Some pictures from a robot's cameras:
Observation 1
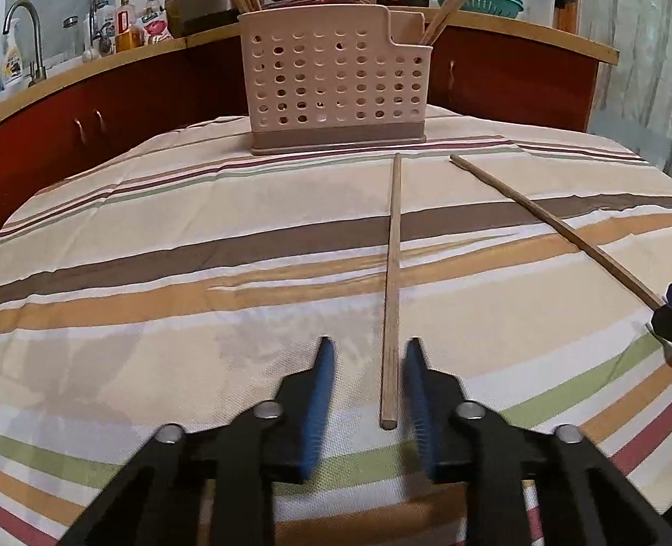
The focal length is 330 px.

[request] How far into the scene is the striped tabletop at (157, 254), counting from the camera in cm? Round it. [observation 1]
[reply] 19 cm.
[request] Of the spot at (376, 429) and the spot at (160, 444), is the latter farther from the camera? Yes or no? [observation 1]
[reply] No.
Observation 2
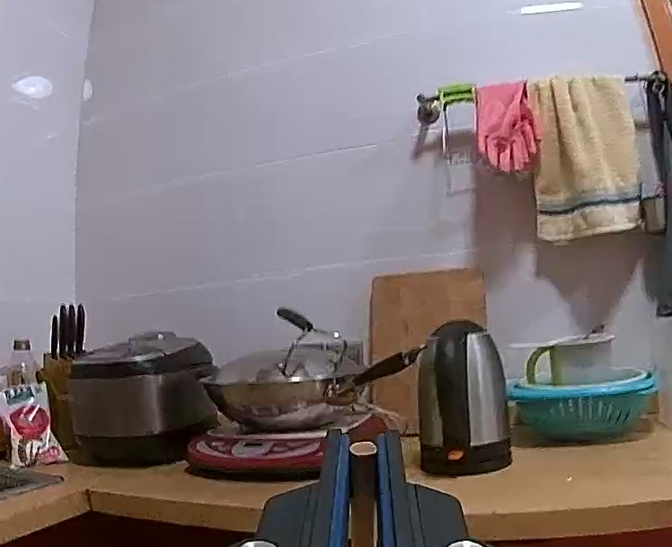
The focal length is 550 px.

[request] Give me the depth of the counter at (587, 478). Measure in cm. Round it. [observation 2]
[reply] 67 cm.
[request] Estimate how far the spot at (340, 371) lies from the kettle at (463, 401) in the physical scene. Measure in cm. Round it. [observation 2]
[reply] 24 cm.
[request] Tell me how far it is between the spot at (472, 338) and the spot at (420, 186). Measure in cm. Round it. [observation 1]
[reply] 14 cm.
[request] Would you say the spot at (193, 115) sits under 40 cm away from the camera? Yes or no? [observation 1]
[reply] No.
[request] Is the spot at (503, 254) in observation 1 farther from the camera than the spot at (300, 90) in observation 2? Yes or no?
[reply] No.
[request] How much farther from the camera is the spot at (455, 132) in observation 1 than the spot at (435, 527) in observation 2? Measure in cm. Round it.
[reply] 26 cm.
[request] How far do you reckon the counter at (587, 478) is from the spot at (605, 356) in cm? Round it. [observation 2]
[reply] 32 cm.
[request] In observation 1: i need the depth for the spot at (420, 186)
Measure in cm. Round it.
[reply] 24 cm.
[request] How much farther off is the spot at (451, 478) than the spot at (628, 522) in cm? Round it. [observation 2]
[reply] 23 cm.
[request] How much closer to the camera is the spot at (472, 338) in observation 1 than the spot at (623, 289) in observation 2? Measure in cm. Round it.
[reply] 95 cm.
